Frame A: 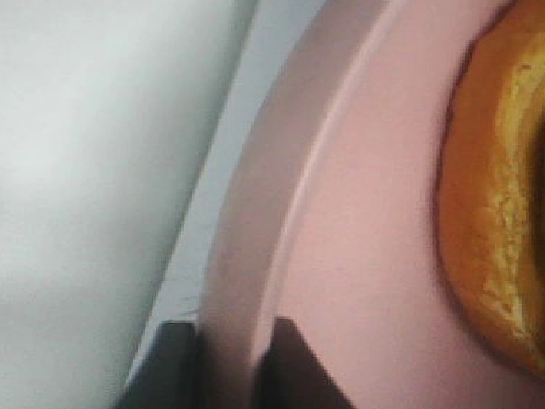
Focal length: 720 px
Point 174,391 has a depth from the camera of 9.2 cm.
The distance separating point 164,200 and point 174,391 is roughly 12.2 cm.
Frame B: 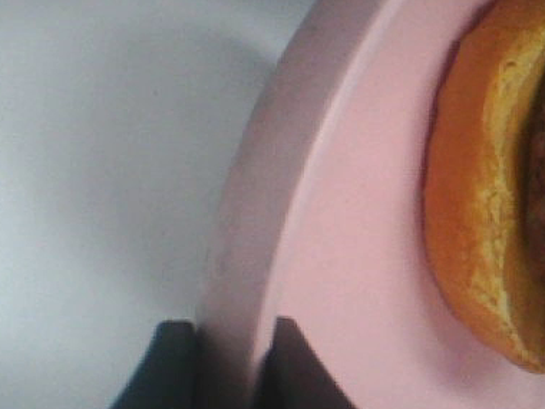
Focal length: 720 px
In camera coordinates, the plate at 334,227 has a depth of 15.0 cm.
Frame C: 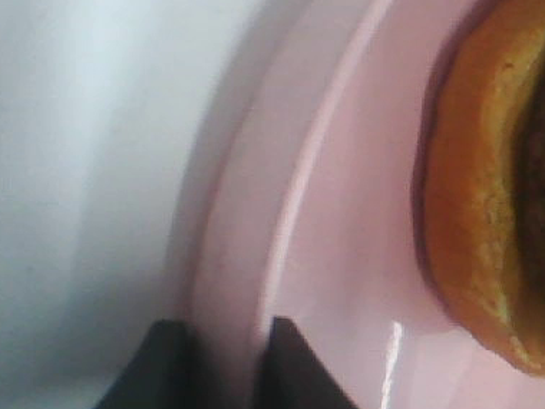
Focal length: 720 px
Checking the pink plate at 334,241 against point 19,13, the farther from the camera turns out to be the pink plate at 334,241.
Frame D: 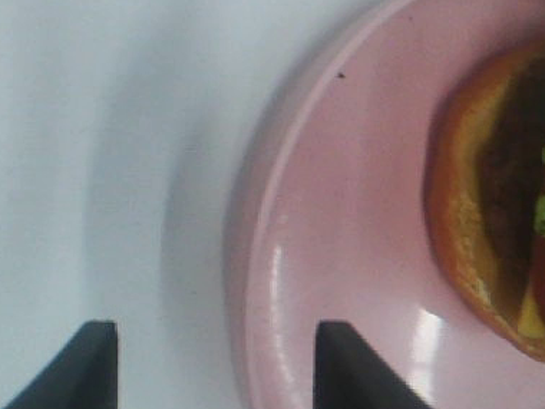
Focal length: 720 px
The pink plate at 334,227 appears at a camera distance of 23.1 cm.
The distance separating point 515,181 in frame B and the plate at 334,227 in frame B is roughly 4.1 cm.
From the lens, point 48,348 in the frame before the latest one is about 11.2 cm away.
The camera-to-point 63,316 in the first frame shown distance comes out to 19.8 cm.
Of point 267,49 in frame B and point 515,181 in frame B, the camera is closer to point 515,181 in frame B.
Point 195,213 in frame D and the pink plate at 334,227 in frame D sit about 4.7 cm from each other.
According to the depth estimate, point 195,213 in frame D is 21.1 cm from the camera.
